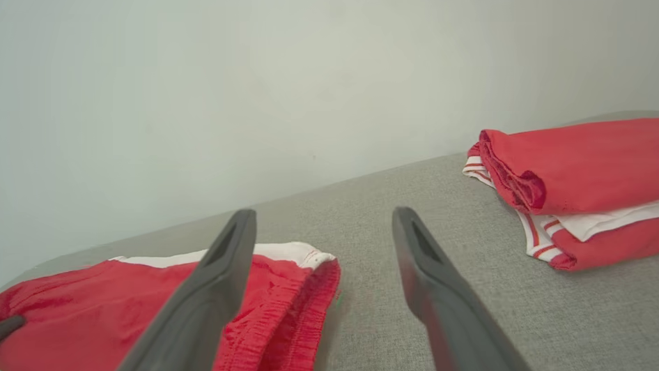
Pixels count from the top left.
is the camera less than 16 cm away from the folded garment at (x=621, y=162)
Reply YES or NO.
NO
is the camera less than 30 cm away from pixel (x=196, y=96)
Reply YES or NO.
NO
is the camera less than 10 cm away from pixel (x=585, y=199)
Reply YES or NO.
NO
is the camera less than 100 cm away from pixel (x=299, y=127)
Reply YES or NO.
YES
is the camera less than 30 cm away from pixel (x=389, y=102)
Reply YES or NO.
NO
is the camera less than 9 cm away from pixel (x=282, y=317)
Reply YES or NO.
NO
